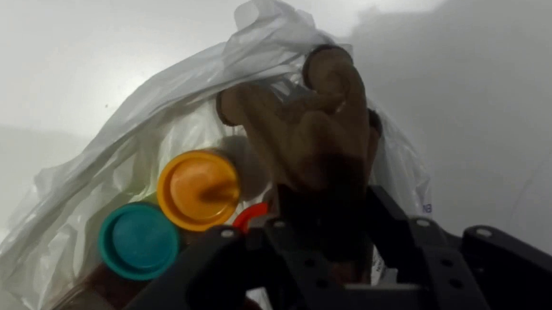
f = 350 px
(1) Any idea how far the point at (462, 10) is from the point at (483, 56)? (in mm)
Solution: roughly 36 mm
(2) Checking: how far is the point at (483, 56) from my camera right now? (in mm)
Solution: Around 256 mm.
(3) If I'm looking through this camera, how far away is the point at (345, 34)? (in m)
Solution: Its depth is about 0.251 m.
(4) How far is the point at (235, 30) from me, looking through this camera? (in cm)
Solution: Estimated at 24.7 cm.
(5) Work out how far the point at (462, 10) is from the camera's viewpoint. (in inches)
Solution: About 9.8 in.
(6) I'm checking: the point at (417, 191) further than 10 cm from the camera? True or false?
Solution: True
